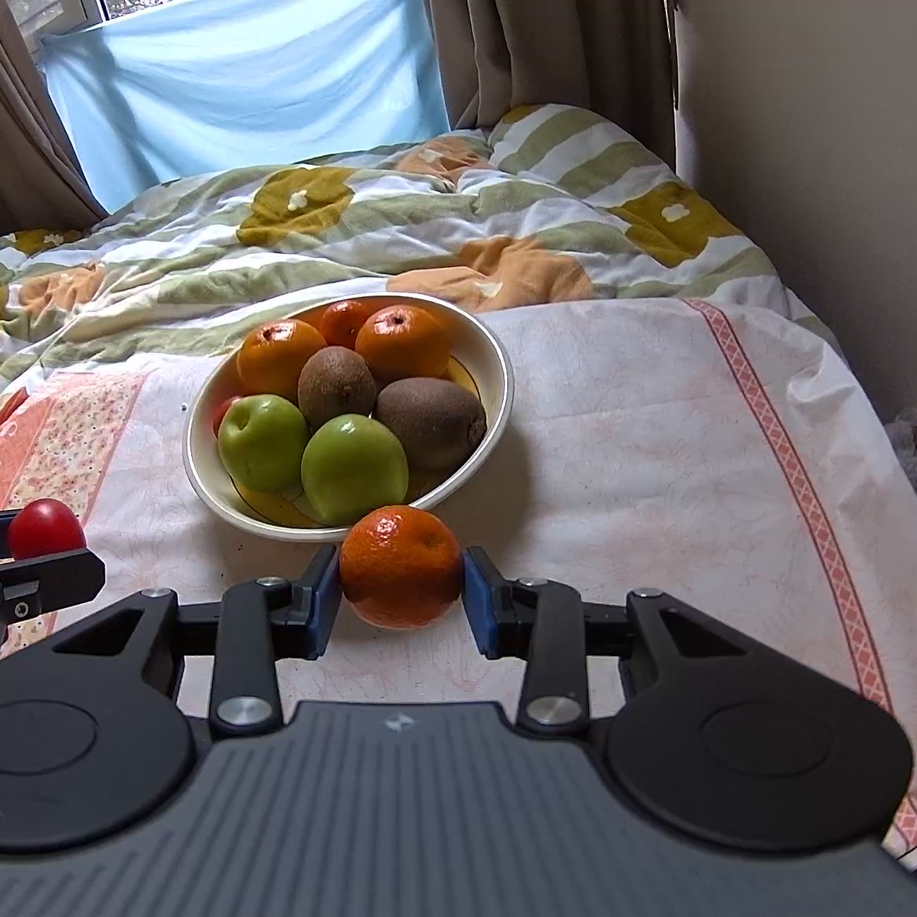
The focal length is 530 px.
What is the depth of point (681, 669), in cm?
6.1
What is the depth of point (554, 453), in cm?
29.5
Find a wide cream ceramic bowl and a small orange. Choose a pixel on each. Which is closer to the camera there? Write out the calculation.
Wide cream ceramic bowl: pixel (481, 367), depth ~ 32.5 cm
Small orange: pixel (398, 565), depth ~ 12.9 cm
Comparison: 12.9 < 32.5
Answer: small orange
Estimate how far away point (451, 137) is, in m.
1.132
